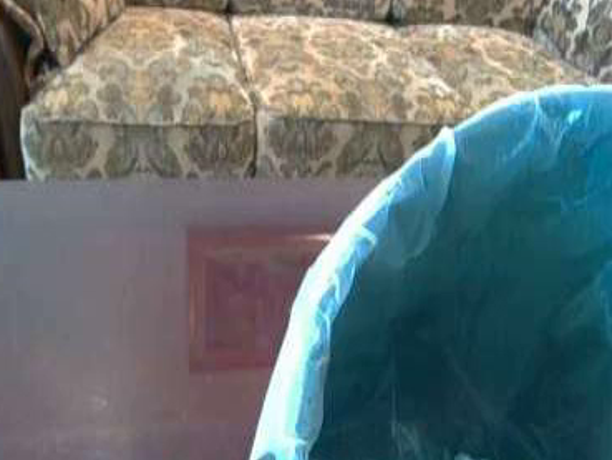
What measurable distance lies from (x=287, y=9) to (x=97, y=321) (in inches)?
50.05

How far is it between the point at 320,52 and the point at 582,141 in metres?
1.250

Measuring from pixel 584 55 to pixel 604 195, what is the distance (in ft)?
5.494

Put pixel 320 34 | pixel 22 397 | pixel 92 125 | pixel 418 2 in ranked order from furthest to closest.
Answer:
pixel 418 2
pixel 320 34
pixel 92 125
pixel 22 397

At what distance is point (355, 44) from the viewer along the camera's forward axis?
61.26 inches

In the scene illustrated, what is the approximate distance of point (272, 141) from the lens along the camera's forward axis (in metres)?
1.264

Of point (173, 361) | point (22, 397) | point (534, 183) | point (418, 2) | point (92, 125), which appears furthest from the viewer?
point (418, 2)

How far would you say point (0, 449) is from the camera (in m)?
0.465

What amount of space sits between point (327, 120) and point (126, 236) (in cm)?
64.3

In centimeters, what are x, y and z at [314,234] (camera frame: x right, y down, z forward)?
(0.9, 0.6, 80.5)

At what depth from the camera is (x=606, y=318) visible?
1.003ft

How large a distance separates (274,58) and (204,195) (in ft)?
2.114

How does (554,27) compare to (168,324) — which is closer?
(168,324)

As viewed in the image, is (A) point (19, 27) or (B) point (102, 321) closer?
(B) point (102, 321)

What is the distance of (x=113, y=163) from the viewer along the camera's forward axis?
3.864 ft

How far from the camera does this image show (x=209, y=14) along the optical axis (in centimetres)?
163.5

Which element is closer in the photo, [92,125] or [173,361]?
[173,361]

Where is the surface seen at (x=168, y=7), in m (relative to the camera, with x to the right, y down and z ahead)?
(-0.415, -0.496, 1.616)

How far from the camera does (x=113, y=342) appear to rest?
0.590 meters

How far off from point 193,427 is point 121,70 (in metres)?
0.887

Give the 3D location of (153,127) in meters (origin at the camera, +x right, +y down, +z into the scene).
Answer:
(-0.340, -0.171, 1.180)

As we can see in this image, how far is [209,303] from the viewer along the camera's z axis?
662 millimetres

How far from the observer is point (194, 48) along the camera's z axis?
1.388 m
